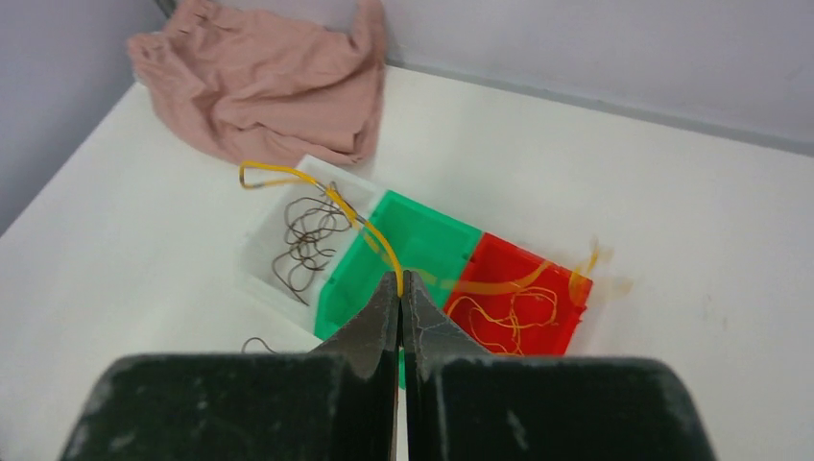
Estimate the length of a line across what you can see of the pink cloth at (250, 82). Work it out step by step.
Actual span ≈ 39.1 cm
Opposite edges: (144, 82), (383, 82)
Span in the image = 383 - 144 = 239 px
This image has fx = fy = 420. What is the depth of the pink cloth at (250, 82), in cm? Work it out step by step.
Depth = focal length × actual span / span in the image = 420 × 39.1 / 239 = 68.7 cm
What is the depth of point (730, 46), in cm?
47.7
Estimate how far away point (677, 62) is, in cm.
51.7
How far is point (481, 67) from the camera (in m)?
0.644
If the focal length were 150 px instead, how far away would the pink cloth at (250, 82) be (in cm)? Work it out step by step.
Depth = focal length × actual span / span in the image = 150 × 39.1 / 239 = 24.5 cm
